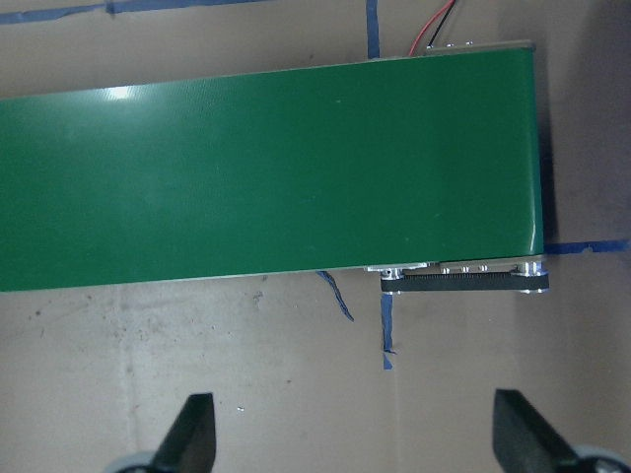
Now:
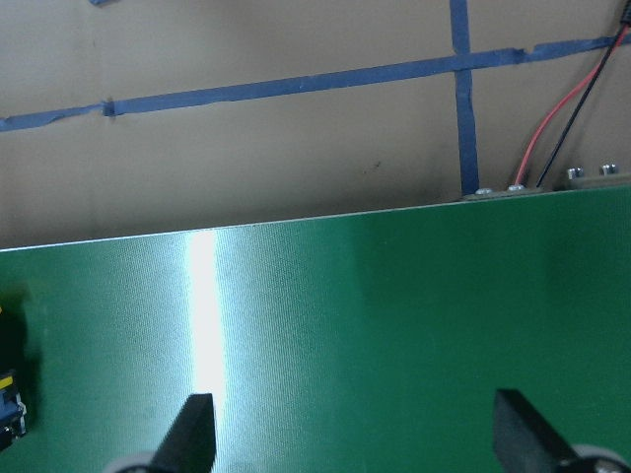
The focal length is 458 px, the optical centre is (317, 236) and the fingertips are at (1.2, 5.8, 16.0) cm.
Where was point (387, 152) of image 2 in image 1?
[318, 48]
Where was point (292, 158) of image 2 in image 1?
[251, 48]
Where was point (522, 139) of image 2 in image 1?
[409, 39]
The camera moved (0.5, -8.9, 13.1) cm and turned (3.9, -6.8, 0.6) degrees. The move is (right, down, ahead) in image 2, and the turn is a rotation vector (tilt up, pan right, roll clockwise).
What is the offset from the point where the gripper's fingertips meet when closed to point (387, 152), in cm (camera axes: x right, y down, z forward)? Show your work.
Match in image 1: (318, 48)
Lens distortion: small
Without the rotation = (318, 48) rotated by (-3.9, 6.8, -0.6) degrees = (370, 82)
Shift in y = 82 - 152 = -70 px
Pixels from centre = 82 - 236 = -154 px
Depth = (focal length * move down - pixels from centre * move ahead) / shift = (458 * (-8.9) - (-154) * 13.1) / (-70) = (-4076.2 - (-2017.4)) / (-70) = -2058.8 / (-70) = 29.4 cm
Right of the camera = (x - centre x) * depth / focal length = (387 - 317) * 29.4 / 458 = 4.5 cm
Down from the camera = (y - centre y) * depth / focal length = (152 - 236) * 29.4 / 458 = -5.4 cm
From the fingertips = (right, down, depth) - fingertips = (4.5, -5.4, 29.4) - (1.2, 5.8, 16.0) = (3.3, -11.2, 13.4) cm
Would closing now pinch that exact spot? no
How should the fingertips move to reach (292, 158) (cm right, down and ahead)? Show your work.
Match in image 1: (251, 48)
Lens distortion: small
Without the rotation = (251, 48) rotated by (-3.9, 6.8, -0.6) degrees = (305, 86)
Shift in y = 86 - 158 = -72 px
Pixels from centre = 86 - 236 = -150 px
Depth = (focal length * move down - pixels from centre * move ahead) / shift = (458 * (-8.9) - (-150) * 13.1) / (-72) = (-4076.2 - (-1965)) / (-72) = -2111.2 / (-72) = 29.3 cm
Right of the camera = (x - centre x) * depth / focal length = (292 - 317) * 29.3 / 458 = -1.6 cm
Down from the camera = (y - centre y) * depth / focal length = (158 - 236) * 29.3 / 458 = -5.0 cm
From the fingertips = (right, down, depth) - fingertips = (-1.6, -5.0, 29.3) - (1.2, 5.8, 16.0) = (-2.8, -10.8, 13.3) cm
Would closing now pinch that exact spot? no
